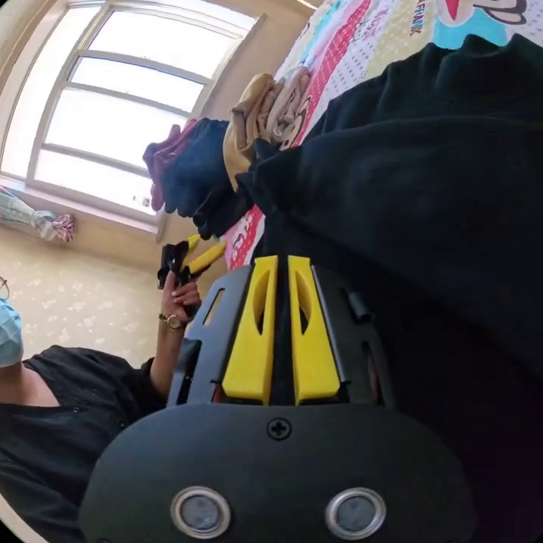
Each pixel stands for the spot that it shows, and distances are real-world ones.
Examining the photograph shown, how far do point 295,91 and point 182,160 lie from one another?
36.9 cm

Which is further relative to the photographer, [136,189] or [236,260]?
[136,189]

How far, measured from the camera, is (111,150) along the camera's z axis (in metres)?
1.088

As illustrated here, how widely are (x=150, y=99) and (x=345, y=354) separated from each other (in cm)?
173.6

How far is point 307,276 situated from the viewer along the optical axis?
0.334 ft

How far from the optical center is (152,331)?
107.7 cm

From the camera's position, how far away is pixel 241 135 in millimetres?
403

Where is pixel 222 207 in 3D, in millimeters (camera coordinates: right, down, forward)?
(-154, -197, 631)

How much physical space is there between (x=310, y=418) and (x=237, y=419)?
1.9cm

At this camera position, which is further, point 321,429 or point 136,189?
point 136,189

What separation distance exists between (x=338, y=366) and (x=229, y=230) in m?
0.535

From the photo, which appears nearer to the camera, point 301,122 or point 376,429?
point 376,429

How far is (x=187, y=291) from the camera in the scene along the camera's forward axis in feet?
1.325

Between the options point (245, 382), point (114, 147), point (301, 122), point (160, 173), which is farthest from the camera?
point (114, 147)

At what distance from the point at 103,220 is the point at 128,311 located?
67.9 centimetres

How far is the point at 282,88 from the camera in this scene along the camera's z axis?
419 millimetres

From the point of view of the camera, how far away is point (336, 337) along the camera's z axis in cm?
7.3

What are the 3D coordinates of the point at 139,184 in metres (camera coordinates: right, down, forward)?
(-0.936, -0.603, 1.257)

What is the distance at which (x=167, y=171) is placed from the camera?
532 millimetres

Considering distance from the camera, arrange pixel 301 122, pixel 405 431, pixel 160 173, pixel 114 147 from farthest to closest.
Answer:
pixel 114 147 → pixel 160 173 → pixel 301 122 → pixel 405 431

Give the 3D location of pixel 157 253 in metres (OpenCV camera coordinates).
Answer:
(-0.864, -0.133, 1.477)

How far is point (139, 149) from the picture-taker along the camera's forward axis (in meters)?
1.157

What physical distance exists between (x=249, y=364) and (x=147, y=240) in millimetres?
1603
